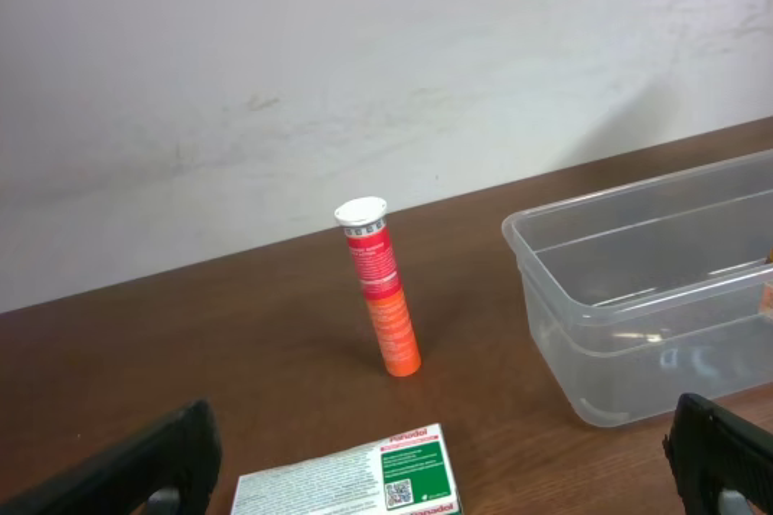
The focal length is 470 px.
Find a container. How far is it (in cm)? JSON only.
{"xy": [646, 270], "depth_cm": 38.6}
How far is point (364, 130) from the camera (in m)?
0.590
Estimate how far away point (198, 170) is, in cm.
56.6
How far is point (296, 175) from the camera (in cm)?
59.5
